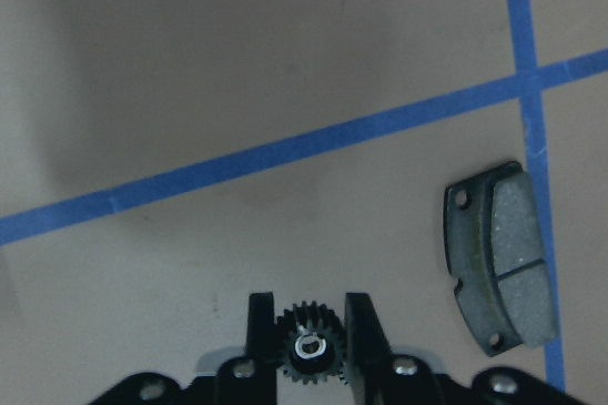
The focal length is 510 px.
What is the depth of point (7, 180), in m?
0.18
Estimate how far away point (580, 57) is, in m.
0.21
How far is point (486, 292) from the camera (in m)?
0.22
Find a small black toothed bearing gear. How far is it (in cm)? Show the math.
Location: (312, 332)
Edges: (309, 304), (315, 383)
Apparent size = √((315 - 309)² + (383 - 304)²) = 79 px
True size ≈ 2.2 cm
Depth = focal length × true size / apparent size = 510 × 2.2 / 79 = 14.2 cm
